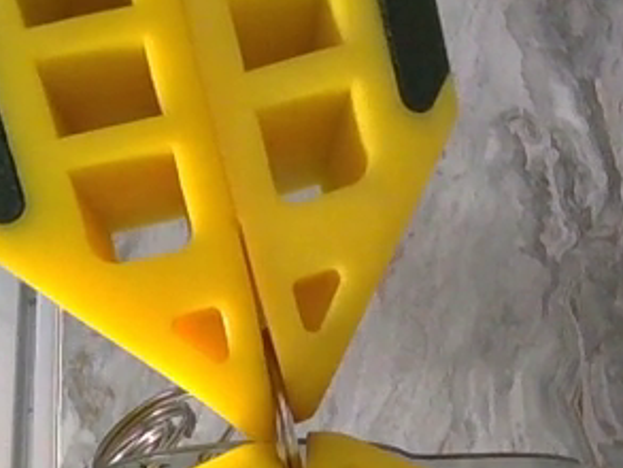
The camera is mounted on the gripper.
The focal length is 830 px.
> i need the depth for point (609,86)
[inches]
About 21.2 inches.
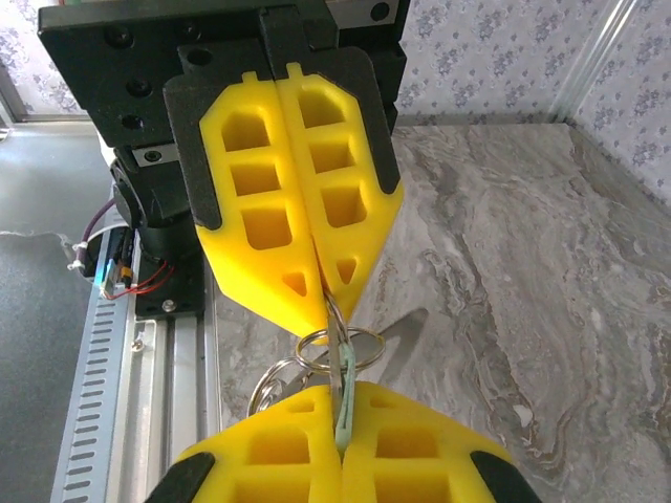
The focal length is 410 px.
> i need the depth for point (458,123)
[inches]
About 33.4 inches.
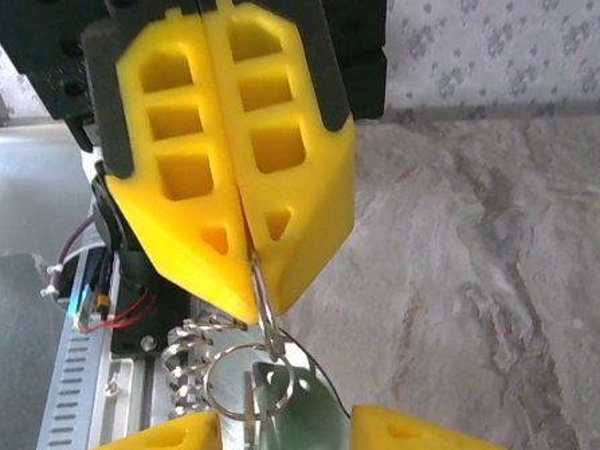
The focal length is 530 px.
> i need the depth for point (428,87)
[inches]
About 31.3 inches.
